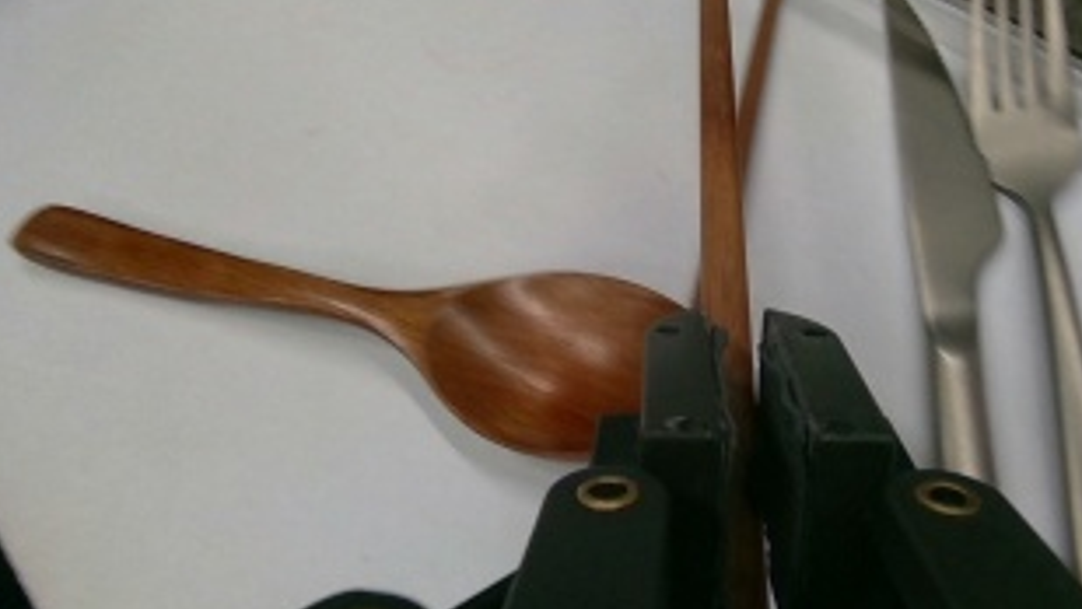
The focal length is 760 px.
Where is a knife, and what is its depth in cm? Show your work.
Location: (950, 183)
Endpoints: (913, 235), (1000, 224)
Apparent size = √((1000 - 913)² + (235 - 224)²) = 88 px
Actual size ≈ 2.0 cm
Depth = focal length · actual size / apparent size = 760 · 2.0 / 88 = 17.3 cm
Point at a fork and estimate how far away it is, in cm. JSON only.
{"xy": [1020, 96], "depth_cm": 19.1}
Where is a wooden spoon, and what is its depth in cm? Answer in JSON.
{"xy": [519, 344], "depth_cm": 15.6}
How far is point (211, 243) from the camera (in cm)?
19.3
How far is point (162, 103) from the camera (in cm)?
22.1
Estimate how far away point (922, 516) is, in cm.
6.6
